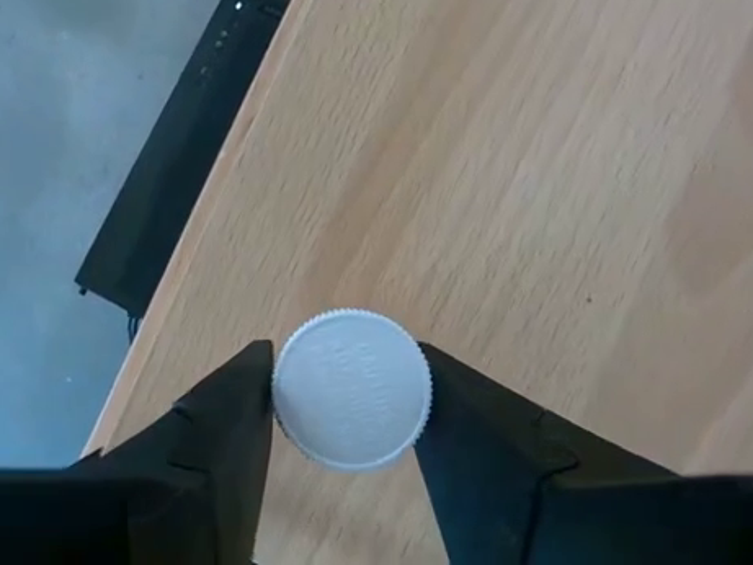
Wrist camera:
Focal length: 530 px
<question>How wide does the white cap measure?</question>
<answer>2.5 centimetres</answer>
